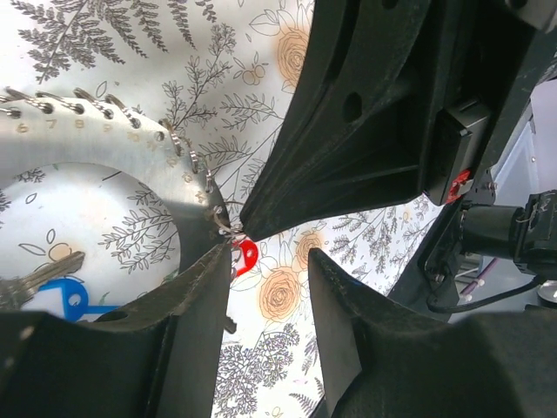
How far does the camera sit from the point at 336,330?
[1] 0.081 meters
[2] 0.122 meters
1
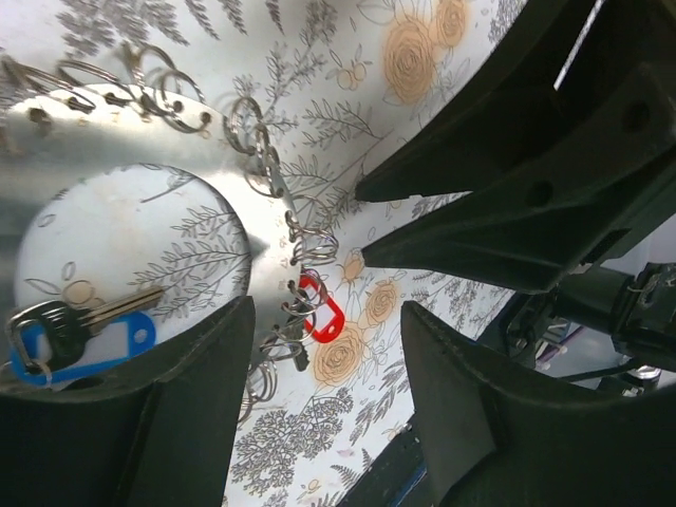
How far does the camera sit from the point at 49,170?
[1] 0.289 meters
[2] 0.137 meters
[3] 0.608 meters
2
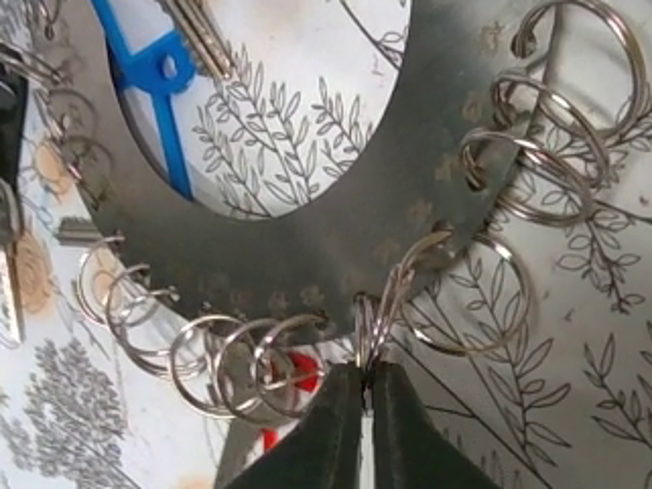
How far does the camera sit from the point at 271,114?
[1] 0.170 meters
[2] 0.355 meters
1
